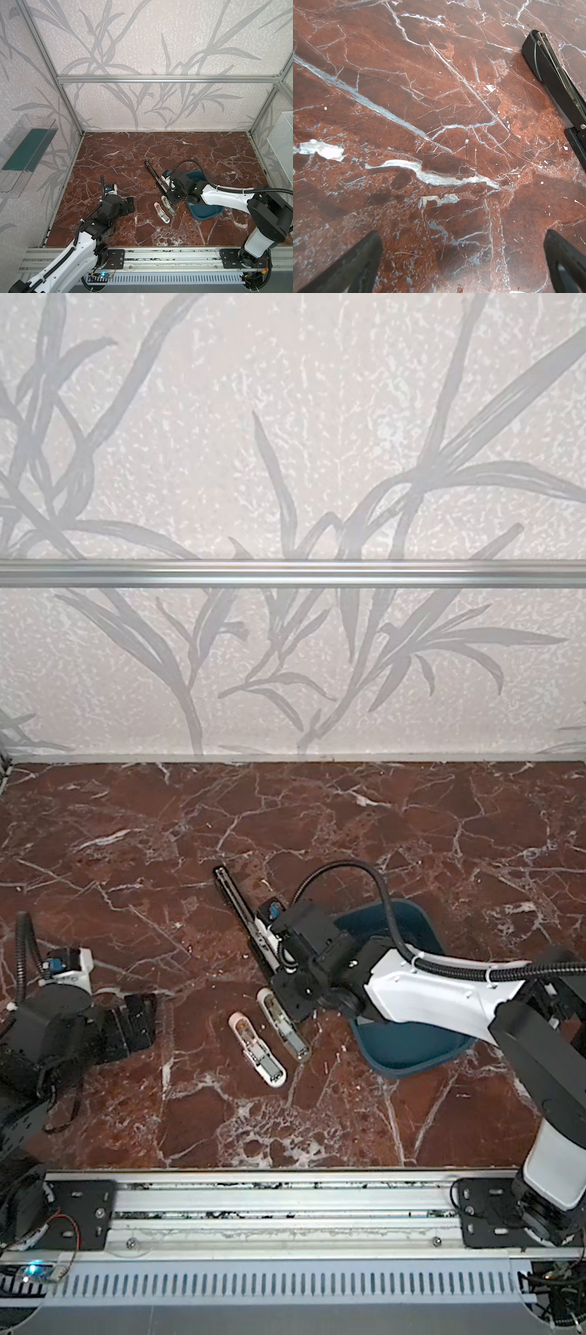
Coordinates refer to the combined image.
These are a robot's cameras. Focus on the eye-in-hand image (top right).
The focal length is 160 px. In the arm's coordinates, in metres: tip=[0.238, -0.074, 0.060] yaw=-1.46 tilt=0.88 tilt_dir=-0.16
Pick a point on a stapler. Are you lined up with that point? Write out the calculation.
Stapler: at (555, 76)
Where the gripper would land, going straight down: (441, 232)
Error right in the picture ≈ 0.142 m
Error up in the picture ≈ 0.174 m
Picture right, in the arm's axes = (cos(yaw), sin(yaw)) = (cos(-1.46), sin(-1.46)) = (0.111, -0.994)
Picture up, in the arm's axes = (-sin(yaw), cos(yaw)) = (0.994, 0.111)
Move = error right × picture right + error up × picture up = 0.142 × (0.111, -0.994) + 0.174 × (0.994, 0.111) = (0.189, -0.122) m
Target = tip + move = (0.238, -0.074) + (0.189, -0.122) = (0.427, -0.196) m
Length of the move = √(0.189² + (-0.122)²) = 0.225 m
Lined up (within 0.02 m)? 0.225 ≥ 0.02, so no
